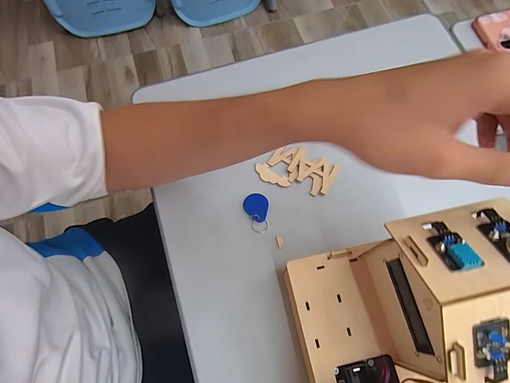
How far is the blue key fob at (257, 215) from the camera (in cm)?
37.7
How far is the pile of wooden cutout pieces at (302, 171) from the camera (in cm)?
39.3
